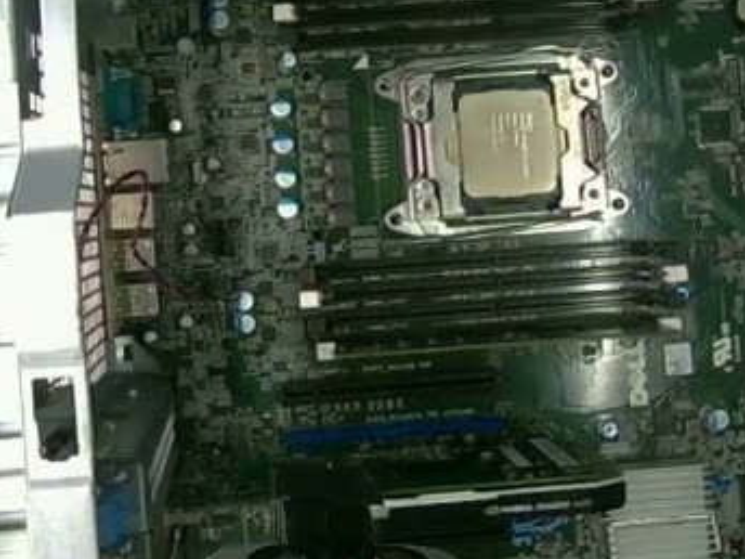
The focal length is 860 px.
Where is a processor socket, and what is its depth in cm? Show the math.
Position in the image: (501, 131)
Edges: (402, 151), (603, 135)
Size in the image = √((603 − 402)² + (151 − 135)²) = 202 px
True size ≈ 8.4 cm
Distance = focal length × true size / size in the image = 860 × 8.4 / 202 = 35.8 cm
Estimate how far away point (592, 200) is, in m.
0.354
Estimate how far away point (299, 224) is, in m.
0.357
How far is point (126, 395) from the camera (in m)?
0.324
